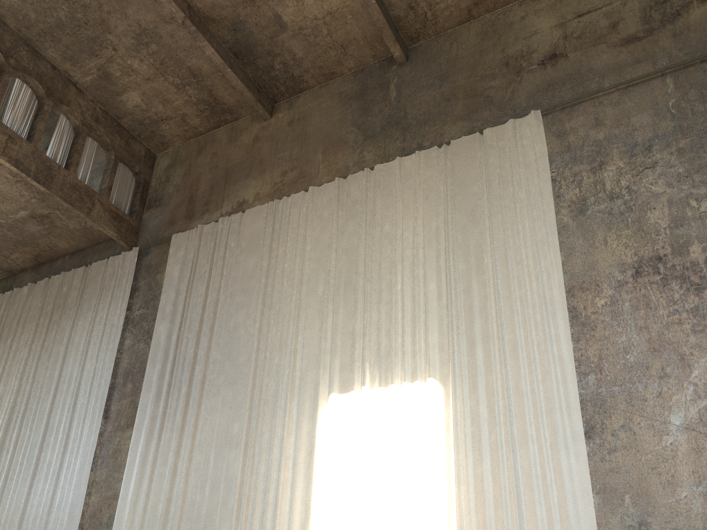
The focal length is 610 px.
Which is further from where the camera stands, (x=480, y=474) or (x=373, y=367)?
(x=373, y=367)

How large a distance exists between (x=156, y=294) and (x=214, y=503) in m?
5.08

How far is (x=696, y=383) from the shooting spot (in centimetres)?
694

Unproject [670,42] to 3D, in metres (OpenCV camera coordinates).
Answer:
(4.72, -3.28, 9.61)

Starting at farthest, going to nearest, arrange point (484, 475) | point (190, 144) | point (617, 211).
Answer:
point (190, 144)
point (617, 211)
point (484, 475)

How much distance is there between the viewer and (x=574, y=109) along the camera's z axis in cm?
984

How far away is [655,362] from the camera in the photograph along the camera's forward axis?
7269 mm

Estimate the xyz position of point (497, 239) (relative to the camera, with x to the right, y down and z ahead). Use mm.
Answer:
(2120, -367, 9108)

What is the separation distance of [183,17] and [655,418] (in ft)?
33.8

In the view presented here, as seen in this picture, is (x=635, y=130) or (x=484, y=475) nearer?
(x=484, y=475)

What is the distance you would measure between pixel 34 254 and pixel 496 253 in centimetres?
1171

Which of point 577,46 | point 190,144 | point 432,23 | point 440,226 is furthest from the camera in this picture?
point 190,144

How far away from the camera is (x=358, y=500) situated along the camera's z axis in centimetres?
793

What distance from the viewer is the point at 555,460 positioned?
278 inches

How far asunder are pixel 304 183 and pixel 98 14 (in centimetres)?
495

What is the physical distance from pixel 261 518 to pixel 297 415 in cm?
160

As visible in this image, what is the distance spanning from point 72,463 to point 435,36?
1065 cm

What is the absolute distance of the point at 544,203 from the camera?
9.04 metres

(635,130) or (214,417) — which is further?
(214,417)

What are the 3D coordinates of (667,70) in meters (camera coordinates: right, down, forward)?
(4.59, -2.81, 9.37)

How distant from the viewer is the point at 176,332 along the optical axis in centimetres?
1147

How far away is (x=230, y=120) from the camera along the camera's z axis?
14335mm

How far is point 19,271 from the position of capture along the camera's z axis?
1591cm
